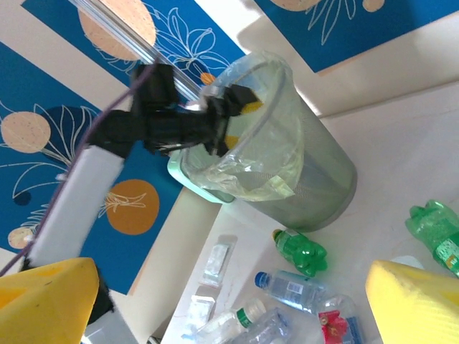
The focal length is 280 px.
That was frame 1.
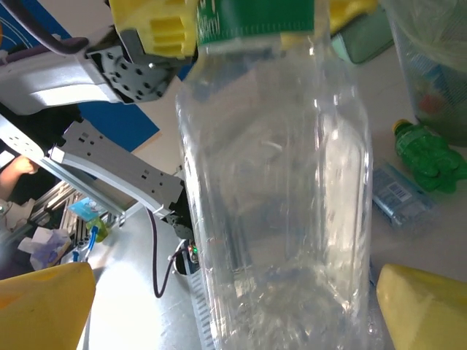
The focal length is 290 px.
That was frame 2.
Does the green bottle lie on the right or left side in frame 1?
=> right
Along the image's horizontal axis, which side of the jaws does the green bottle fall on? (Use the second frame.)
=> right
